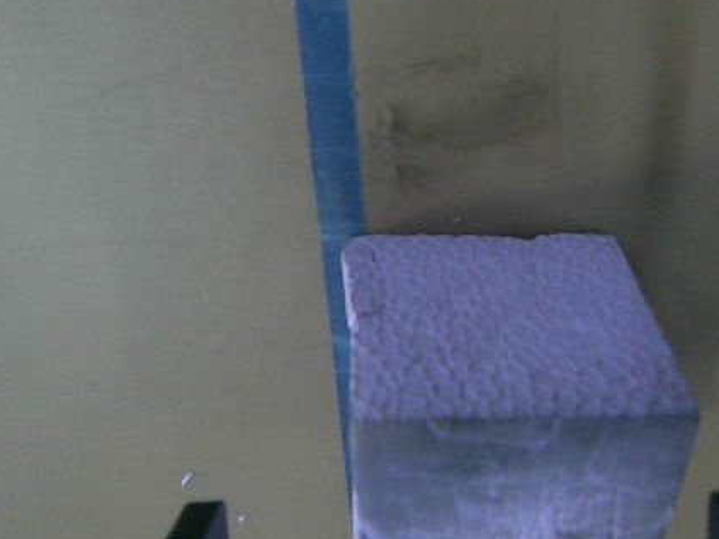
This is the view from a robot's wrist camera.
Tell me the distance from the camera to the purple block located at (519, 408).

13.0 cm

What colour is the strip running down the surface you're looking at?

Blue

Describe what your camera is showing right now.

A block with a bumpy, textured top sits on a dull grey-brown surface next to a strip of tape, with dark gripper tips just visible at the bottom edge.

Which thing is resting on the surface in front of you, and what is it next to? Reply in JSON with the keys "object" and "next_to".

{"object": "block", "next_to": "strip of tape"}

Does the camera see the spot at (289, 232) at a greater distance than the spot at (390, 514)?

yep

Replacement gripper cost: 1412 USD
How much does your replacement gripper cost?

The replacement gripper costs 1412 USD.

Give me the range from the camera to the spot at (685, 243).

17.4 cm

